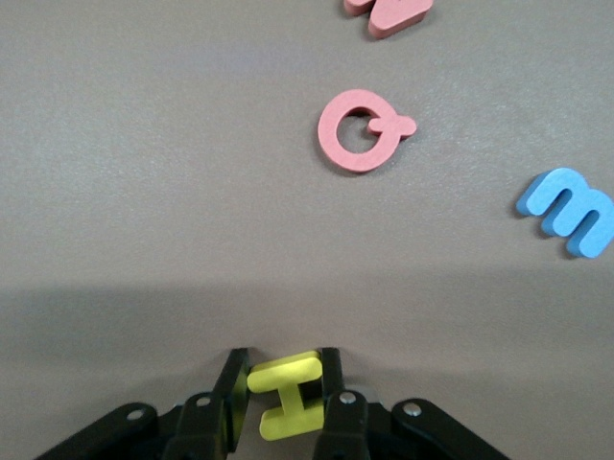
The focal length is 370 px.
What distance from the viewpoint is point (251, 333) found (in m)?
0.16

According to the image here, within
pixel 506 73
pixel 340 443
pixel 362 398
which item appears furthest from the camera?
pixel 506 73

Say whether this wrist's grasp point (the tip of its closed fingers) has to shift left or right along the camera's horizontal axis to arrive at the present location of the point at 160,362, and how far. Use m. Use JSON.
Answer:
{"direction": "left", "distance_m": 0.053}

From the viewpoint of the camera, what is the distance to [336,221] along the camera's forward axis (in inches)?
6.19

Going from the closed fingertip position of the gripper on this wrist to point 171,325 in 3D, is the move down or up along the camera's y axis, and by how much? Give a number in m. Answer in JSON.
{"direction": "up", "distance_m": 0.019}

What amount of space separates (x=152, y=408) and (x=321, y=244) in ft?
0.28

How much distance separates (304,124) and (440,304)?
0.10 m

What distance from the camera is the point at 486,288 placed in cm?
15.7

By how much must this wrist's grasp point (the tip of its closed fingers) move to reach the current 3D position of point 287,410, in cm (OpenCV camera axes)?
(0.2, 1.4, -1.2)

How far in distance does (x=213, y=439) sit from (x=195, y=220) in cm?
9.1

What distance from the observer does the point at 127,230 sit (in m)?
0.16

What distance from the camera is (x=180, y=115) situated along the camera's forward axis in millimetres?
157

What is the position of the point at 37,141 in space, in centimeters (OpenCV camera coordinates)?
(-11.7, -3.9, 15.8)

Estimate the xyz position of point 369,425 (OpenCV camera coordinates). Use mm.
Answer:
(18, 57, 108)

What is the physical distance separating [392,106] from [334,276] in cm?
7.6

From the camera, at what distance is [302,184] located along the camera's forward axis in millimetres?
157

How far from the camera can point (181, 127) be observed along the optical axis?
15.7 centimetres

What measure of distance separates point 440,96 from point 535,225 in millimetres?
68

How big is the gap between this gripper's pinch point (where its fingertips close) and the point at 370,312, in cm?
4.5

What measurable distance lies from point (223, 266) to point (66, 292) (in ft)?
0.23

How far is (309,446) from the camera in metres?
0.16

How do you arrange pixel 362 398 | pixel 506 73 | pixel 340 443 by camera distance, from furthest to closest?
pixel 506 73 > pixel 362 398 > pixel 340 443

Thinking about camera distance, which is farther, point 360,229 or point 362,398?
point 360,229

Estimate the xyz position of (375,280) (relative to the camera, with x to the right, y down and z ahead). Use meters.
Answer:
(0.028, 0.021, 0.158)

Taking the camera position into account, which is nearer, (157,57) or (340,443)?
(340,443)

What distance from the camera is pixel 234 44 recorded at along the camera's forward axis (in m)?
0.16

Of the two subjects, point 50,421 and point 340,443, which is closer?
point 340,443
